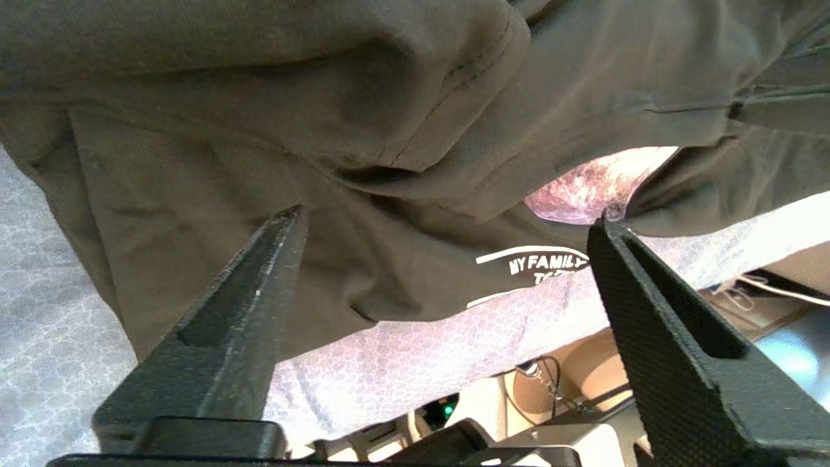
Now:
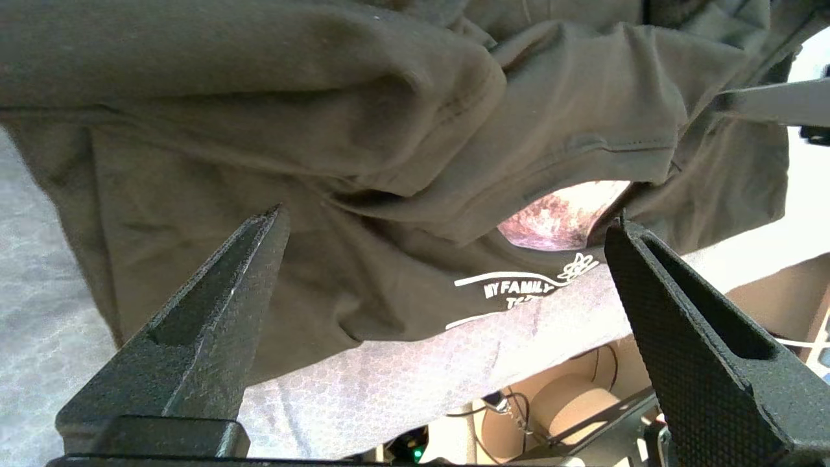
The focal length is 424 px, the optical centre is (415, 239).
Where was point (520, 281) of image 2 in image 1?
[549, 256]
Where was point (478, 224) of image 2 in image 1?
[501, 198]
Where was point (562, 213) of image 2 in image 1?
[599, 181]
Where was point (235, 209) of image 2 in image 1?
[232, 189]
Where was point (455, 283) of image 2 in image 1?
[477, 260]
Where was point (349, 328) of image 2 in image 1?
[362, 309]
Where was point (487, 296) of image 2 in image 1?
[513, 272]
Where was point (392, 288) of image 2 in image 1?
[407, 268]
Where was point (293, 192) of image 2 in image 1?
[295, 169]
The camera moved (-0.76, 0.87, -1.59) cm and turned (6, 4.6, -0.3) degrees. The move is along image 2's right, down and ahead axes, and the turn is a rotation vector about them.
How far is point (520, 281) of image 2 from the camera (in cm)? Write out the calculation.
Same point in image 1: (549, 256)
Lens distortion: small
Without the rotation = (549, 256) rotated by (-6, -4.6, 0.3) degrees = (513, 301)
Parallax in y = 301 − 281 = 20 px
Pixels from centre = 301 − 239 = 62 px
Depth = (focal length × move down − pixels from centre × move ahead) ÷ parallax = (424 × 0.87 − 62 × (-1.59)) ÷ 20 = (368.88 − (-98.58)) ÷ 20 = 467.46 ÷ 20 = 23.4 cm
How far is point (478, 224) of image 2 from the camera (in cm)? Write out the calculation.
Same point in image 1: (501, 198)
Lens distortion: small
Without the rotation = (501, 198) rotated by (-6, -4.6, 0.3) degrees = (466, 243)
Parallax in y = 243 − 224 = 19 px
Pixels from centre = 243 − 239 = 4 px
Depth = (focal length × move down − pixels from centre × move ahead) ÷ parallax = (424 × 0.87 − 4 × (-1.59)) ÷ 19 = (368.88 − (-6.36)) ÷ 19 = 375.24 ÷ 19 = 19.7 cm
